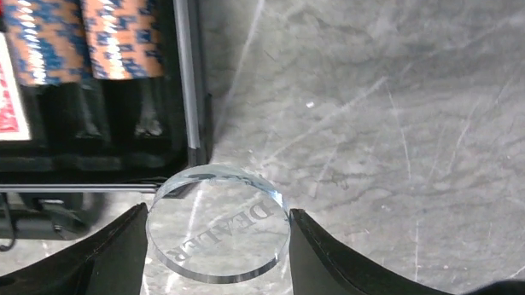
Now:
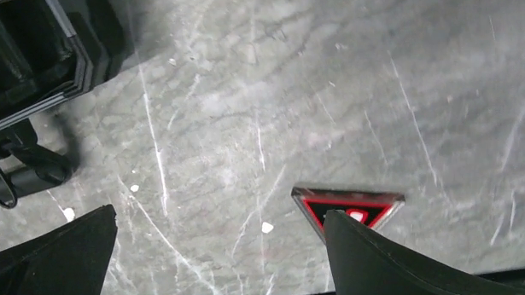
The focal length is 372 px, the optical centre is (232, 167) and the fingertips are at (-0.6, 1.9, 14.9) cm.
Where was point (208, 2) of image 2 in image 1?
[295, 140]
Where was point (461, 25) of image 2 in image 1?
[471, 222]
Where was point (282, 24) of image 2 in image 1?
[347, 177]
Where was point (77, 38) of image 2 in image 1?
[197, 151]
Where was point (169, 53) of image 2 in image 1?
[241, 163]
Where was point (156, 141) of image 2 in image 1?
[190, 232]
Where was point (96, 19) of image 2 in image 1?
[206, 128]
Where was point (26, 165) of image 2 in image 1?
[44, 214]
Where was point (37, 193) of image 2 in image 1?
[36, 239]
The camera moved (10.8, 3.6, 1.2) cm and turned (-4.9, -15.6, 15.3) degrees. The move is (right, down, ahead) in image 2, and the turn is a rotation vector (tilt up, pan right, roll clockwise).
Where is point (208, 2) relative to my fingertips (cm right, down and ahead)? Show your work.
Match in image 1: (295, 140)
Lens distortion: small
With the camera's turn undone = (295, 140) rotated by (4.9, 15.6, -15.3) degrees = (392, 72)
Disparity in x = 392 − 208 = 184 px
Pixels from centre = 392 − 232 = 160 px
Depth = (focal length × move right − pixels from centre × move ahead) ÷ disparity = (372 × 10.8 − 160 × 1.2) ÷ 184 = (4017.6 − 192) ÷ 184 = 3825.6 ÷ 184 = 20.8 cm
Right of the camera = (x − centre x) × depth ÷ focal length = (208 − 232) × 20.8 ÷ 372 = -1.3 cm
Down from the camera = (y − centre y) × depth ÷ focal length = (2 − 167) × 20.8 ÷ 372 = -9.2 cm
Offset = (right, down, depth) − fingertips = (-1.3, -9.2, 20.8) − (-0.6, 1.9, 14.9) = (-0.7, -11.1, 5.9) cm
Between the fingers? no
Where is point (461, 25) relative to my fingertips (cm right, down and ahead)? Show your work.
Match in image 1: (471, 222)
Lens distortion: small
With the camera's turn undone = (471, 222) rotated by (4.9, 15.6, -15.3) degrees = (652, 102)
Disparity in x = 652 − 461 = 191 px
Pixels from centre = 652 − 232 = 420 px
Depth = (focal length × move right − pixels from centre × move ahead) ÷ disparity = (372 × 10.8 − 420 × 1.2) ÷ 191 = (4017.6 − 504) ÷ 191 = 3513.6 ÷ 191 = 18.4 cm
Right of the camera ≈ 11.5 cm
Down from the camera ≈ -7.2 cm
Offset = (right, down, depth) − fingertips = (11.5, -7.2, 18.4) − (-0.6, 1.9, 14.9) = (12.1, -9.1, 3.5) cm
Between the fingers? no
